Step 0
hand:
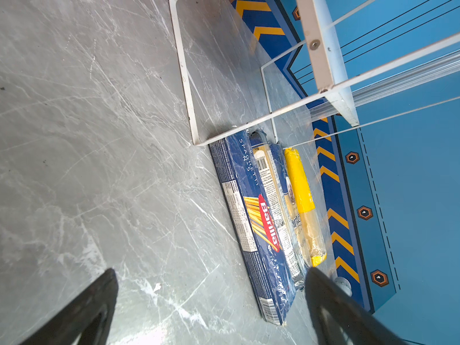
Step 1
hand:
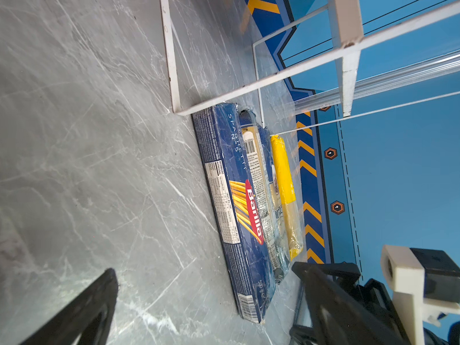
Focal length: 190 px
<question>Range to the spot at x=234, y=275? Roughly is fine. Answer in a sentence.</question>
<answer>The camera is 10 inches from the spot at x=234, y=275.</answer>
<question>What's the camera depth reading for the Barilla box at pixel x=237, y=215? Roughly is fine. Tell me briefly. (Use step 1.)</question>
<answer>Maybe 9 inches.</answer>
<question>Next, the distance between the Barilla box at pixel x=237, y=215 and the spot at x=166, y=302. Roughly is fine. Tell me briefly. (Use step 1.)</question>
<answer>About 4 inches apart.</answer>
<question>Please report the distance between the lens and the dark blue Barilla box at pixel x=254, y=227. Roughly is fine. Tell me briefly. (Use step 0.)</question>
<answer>11 inches or so.</answer>
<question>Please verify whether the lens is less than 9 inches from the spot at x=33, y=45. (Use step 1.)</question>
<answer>Yes.</answer>
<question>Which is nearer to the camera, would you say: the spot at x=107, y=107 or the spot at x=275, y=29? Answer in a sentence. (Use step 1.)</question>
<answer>It's the spot at x=107, y=107.</answer>
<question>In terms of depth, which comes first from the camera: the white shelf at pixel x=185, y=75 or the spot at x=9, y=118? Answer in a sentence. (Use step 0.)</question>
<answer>The closer one is the spot at x=9, y=118.</answer>
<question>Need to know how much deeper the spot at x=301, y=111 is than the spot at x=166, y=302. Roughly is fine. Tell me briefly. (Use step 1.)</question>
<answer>Close to 27 inches.</answer>
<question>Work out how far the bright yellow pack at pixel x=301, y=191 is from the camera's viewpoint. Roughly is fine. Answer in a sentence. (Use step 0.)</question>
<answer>It's about 19 inches away.</answer>
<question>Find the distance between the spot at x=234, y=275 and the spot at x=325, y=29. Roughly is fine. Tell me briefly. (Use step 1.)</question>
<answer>Around 25 inches.</answer>
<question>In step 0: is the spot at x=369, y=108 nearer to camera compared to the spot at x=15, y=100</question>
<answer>No.</answer>
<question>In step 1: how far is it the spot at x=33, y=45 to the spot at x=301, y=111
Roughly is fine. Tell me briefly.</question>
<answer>35 inches</answer>
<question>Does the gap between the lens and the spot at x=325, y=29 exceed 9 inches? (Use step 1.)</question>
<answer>Yes.</answer>
